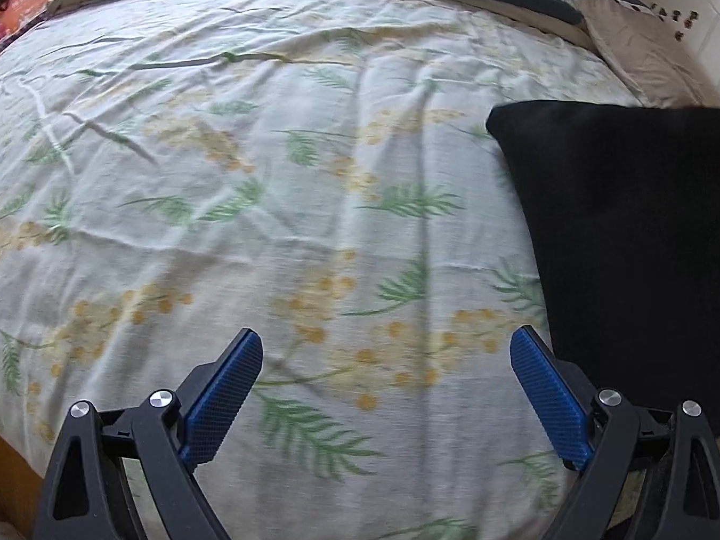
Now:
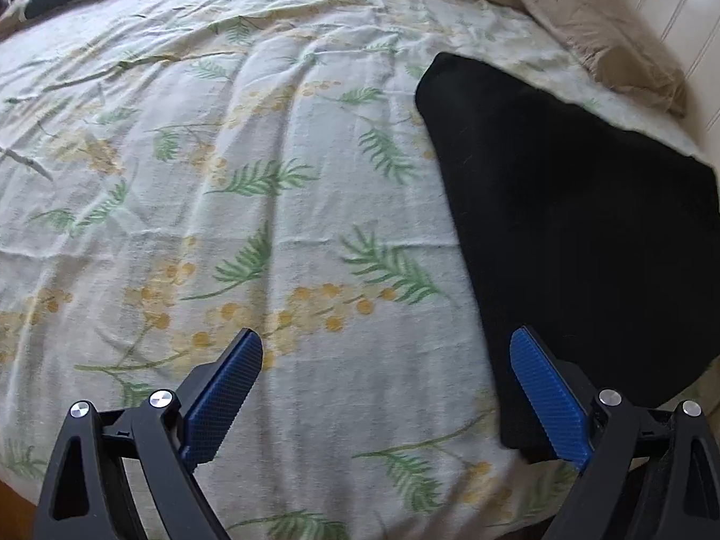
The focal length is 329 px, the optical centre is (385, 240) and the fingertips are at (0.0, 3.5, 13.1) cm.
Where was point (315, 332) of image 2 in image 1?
[475, 353]
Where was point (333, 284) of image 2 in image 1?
[489, 310]
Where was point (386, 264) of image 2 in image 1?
[528, 294]
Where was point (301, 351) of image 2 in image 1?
[463, 369]
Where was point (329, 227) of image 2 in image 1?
[480, 256]
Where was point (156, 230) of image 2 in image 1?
[305, 239]
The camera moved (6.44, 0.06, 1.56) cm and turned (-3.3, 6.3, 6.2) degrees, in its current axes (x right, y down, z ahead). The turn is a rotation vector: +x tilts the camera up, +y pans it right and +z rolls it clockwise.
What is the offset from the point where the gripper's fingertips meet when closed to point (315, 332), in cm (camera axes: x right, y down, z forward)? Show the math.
Same point in image 1: (475, 353)
Lens distortion: too large to triangulate
Depth by eye ~ 14.4 cm
Right of the camera ~ -3.2 cm
Down from the camera ~ 4.2 cm
Offset = (right, down, depth) - fingertips = (-3.2, 4.2, 14.4) - (0.0, 3.5, 13.1) = (-3.2, 0.7, 1.3) cm
Between the fingers? maybe
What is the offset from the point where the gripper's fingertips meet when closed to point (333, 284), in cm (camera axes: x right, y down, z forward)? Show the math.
Same point in image 1: (489, 310)
Lens distortion: small
With the camera's turn undone = (489, 310) rotated by (3.3, -6.3, -6.2) degrees = (455, 279)
Parallax in x = 455 - 333 = 122 px
Pixels from centre = 455 - 385 = 70 px
Depth = (focal length * move right - pixels from centre * move ahead) / parallax = (329 * 6.44 - 70 * 1.56) / 122 = (2118.76 - 109.2) / 122 = 2009.56 / 122 = 16.5 cm
Right of the camera = (x - centre x) * depth / focal length = (333 - 385) * 16.5 / 329 = -2.6 cm
Down from the camera = (y - centre y) * depth / focal length = (284 - 240) * 16.5 / 329 = 2.2 cm
Offset = (right, down, depth) - fingertips = (-2.6, 2.2, 16.5) - (0.0, 3.5, 13.1) = (-2.6, -1.3, 3.4) cm
Between the fingers? no
